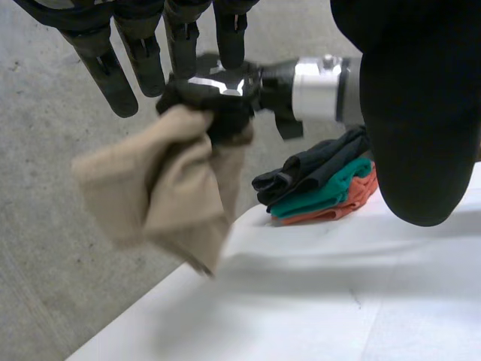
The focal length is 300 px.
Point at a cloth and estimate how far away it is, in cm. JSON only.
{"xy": [308, 169], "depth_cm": 59.2}
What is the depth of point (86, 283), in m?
0.623
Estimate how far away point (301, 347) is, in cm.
34.3
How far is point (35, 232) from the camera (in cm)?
57.7
